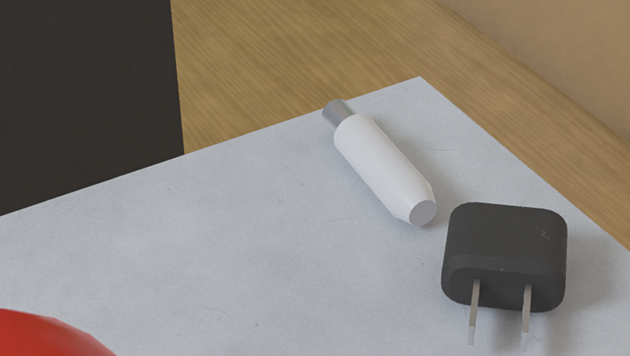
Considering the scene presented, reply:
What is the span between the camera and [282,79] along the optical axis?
1.72 metres

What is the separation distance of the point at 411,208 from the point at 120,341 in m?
0.09

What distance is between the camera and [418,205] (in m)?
0.35

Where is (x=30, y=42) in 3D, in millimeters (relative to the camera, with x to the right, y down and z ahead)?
(-136, -65, 613)

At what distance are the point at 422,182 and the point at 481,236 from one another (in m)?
0.03

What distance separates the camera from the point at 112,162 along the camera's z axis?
676mm

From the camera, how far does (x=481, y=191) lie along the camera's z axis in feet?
1.21

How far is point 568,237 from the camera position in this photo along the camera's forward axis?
352mm

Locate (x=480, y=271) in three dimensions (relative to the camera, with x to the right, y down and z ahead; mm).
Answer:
(41, 23, 320)

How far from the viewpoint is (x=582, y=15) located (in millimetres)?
1588

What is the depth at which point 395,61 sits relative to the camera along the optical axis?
68.89 inches

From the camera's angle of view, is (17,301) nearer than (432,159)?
Yes

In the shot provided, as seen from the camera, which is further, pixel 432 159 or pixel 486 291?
pixel 432 159

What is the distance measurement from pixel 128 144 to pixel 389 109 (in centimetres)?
29.9

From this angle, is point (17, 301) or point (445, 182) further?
point (445, 182)

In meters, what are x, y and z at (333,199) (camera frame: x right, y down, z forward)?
(0.005, 0.006, 0.367)

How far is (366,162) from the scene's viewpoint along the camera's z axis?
363mm

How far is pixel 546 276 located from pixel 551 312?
15 millimetres

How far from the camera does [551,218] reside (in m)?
0.33

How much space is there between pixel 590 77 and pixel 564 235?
132.0 cm
